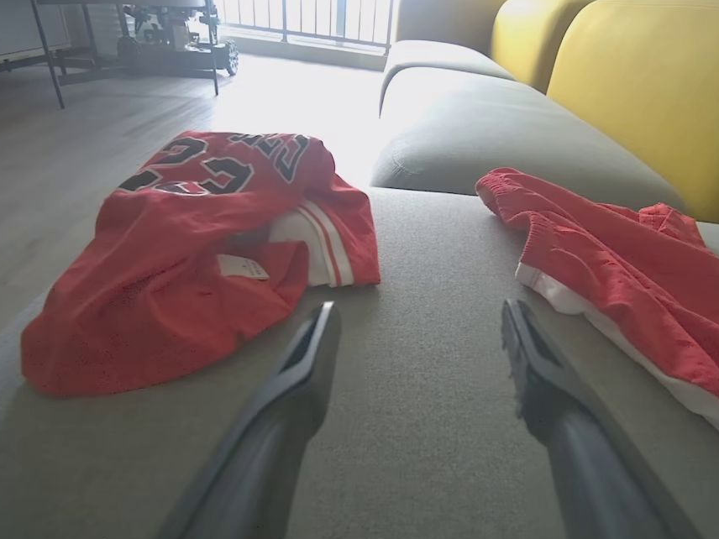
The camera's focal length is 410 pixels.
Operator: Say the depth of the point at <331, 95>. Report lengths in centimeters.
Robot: Measured from the camera, the point at <331, 95> is 237.4 cm away.
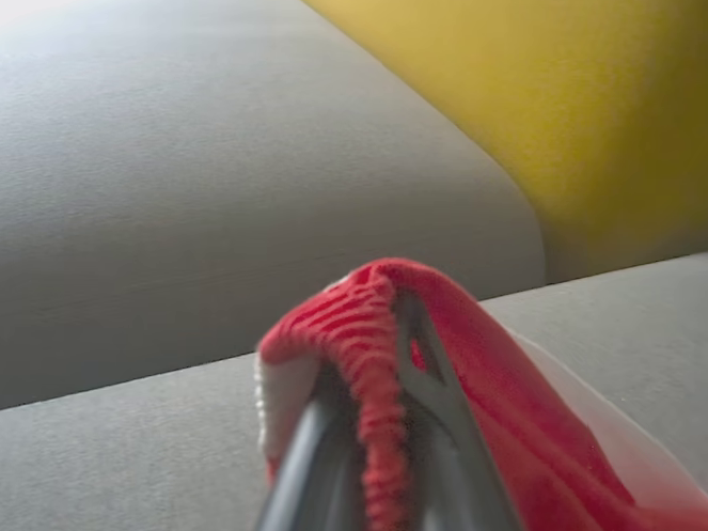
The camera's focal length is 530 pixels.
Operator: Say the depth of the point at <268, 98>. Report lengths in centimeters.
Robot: Measured from the camera, the point at <268, 98> is 53.9 cm away.
